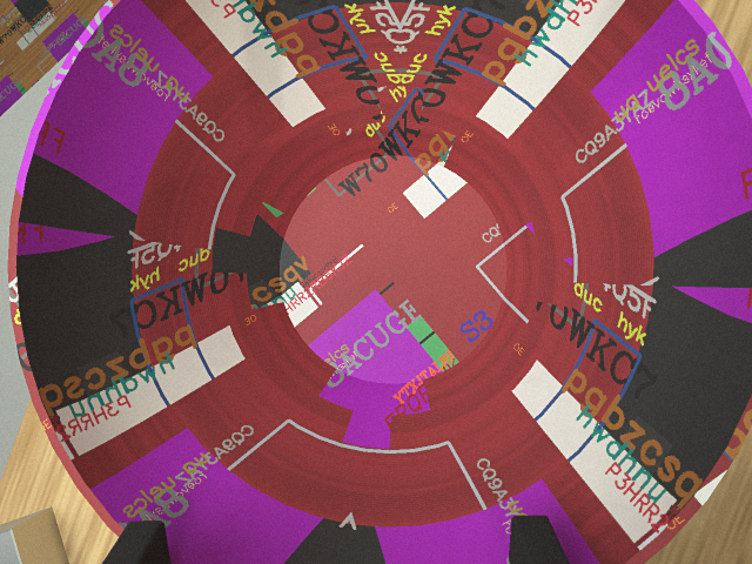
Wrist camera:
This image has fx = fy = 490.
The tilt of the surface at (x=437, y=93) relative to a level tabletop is 51 degrees.
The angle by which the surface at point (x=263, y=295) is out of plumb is 42 degrees.
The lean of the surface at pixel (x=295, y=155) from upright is 40 degrees.
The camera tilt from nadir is 8 degrees.
